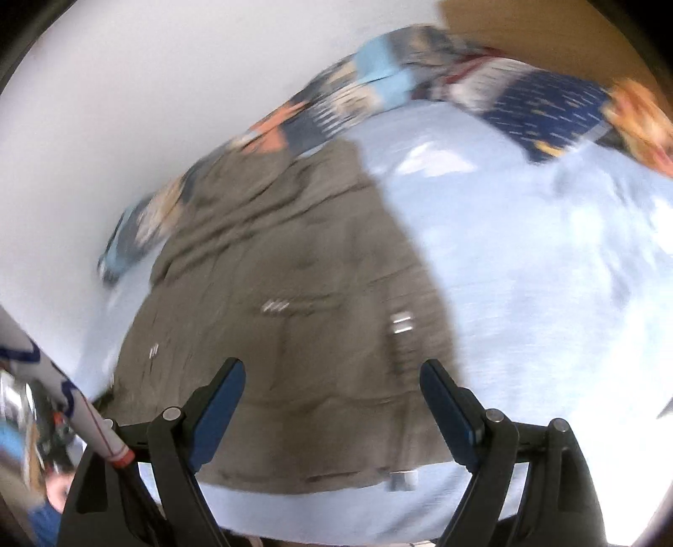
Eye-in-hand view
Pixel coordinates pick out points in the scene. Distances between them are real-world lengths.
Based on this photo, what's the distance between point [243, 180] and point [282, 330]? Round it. The distance is about 34 cm.
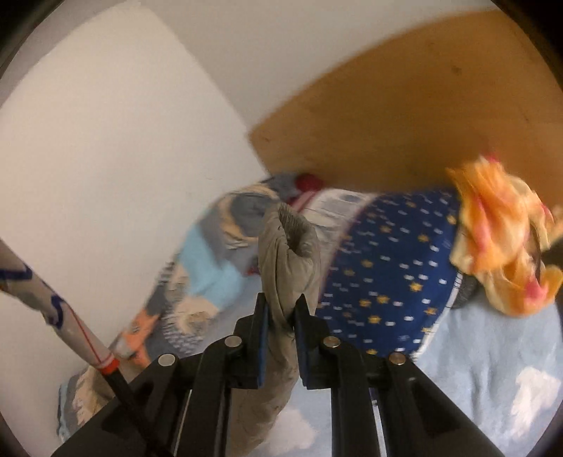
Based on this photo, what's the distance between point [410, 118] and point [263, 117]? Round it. The distance is about 71 cm.
